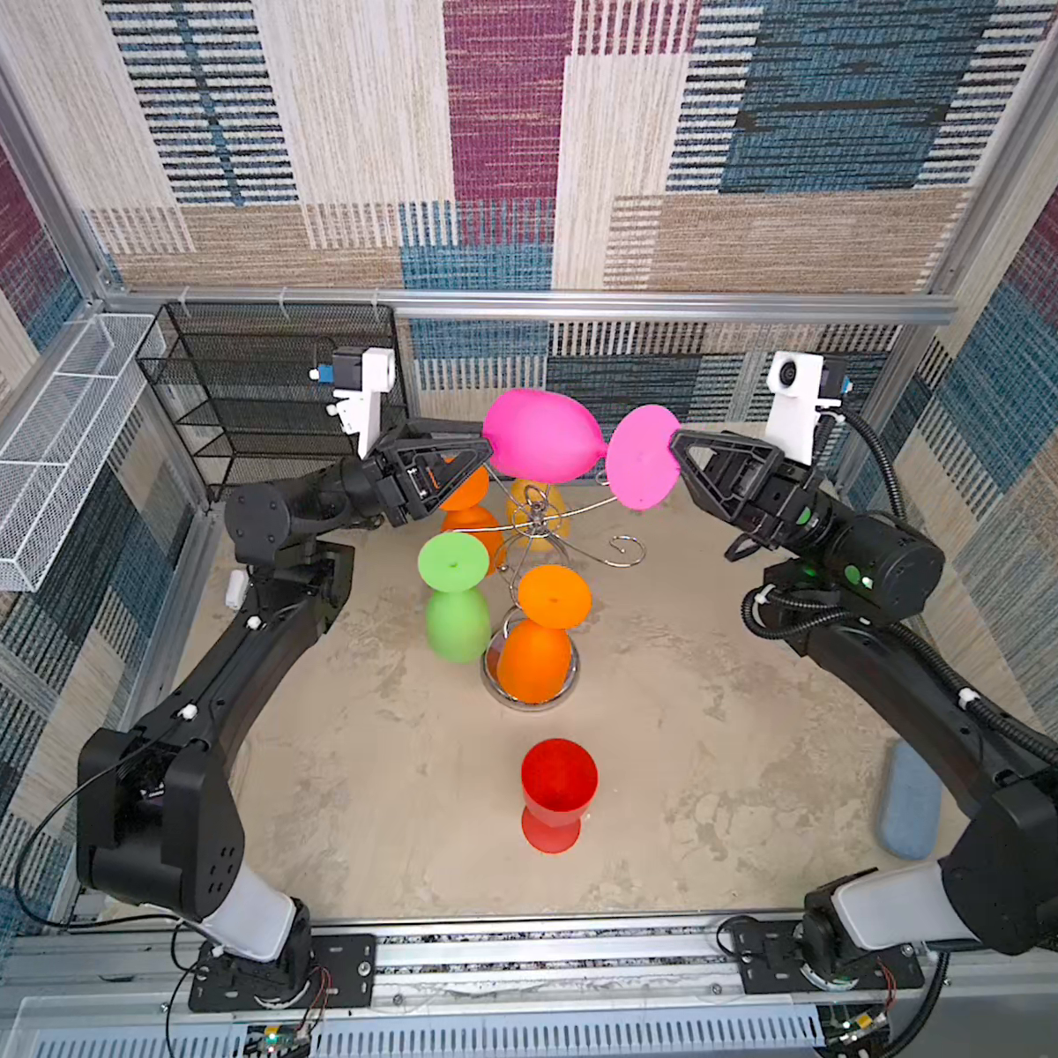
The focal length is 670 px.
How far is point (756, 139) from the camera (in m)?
0.824
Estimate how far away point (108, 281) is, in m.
0.931
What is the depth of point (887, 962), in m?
0.747
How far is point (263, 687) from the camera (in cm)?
53.1
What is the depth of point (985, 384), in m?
0.904
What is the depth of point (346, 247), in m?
0.921
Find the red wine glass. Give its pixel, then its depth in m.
(560, 778), 0.808 m
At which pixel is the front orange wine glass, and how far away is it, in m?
(534, 663), 0.730 m
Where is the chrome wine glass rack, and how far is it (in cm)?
(533, 704), 96.5 cm
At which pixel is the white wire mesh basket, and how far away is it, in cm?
(12, 526), 72.0 cm
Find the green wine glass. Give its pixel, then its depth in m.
(458, 626), 0.775 m
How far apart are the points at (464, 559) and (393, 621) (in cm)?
38.1
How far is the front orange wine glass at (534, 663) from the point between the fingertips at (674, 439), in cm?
32.3
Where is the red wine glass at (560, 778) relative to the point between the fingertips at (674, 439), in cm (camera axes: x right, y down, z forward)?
-5.6, 35.8, 30.8
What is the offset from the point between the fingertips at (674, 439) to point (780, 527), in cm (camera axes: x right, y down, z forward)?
7.8, 6.6, -0.3
